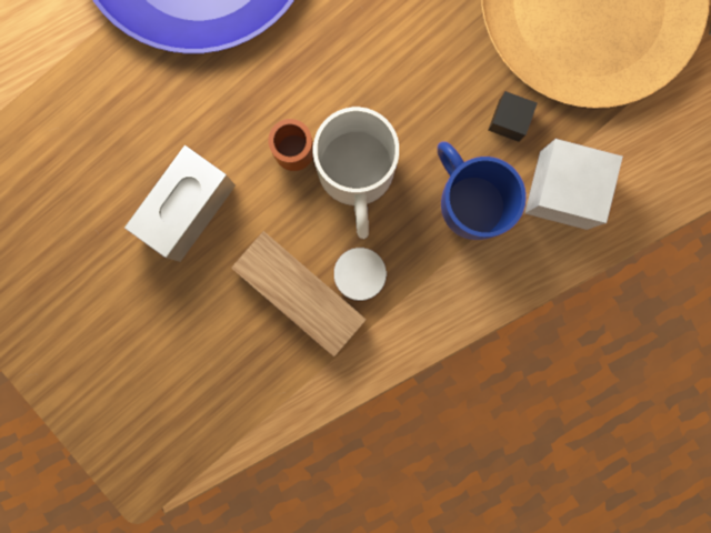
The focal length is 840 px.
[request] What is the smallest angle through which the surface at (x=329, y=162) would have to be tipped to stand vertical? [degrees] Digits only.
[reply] 90
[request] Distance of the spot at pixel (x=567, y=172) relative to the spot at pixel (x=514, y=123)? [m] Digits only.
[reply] 0.072
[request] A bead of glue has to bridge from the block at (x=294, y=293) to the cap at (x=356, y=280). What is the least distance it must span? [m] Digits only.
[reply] 0.005
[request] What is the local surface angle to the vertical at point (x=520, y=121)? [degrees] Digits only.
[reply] 90
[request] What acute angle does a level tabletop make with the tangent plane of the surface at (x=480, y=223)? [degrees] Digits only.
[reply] 0
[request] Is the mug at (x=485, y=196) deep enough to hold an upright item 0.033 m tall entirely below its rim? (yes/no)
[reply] Yes.
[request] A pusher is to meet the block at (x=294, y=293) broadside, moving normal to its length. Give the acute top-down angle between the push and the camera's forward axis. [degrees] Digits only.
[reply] 41
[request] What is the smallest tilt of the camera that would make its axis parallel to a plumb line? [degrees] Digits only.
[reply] 3
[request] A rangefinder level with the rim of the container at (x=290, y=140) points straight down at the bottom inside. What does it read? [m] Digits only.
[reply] 0.049
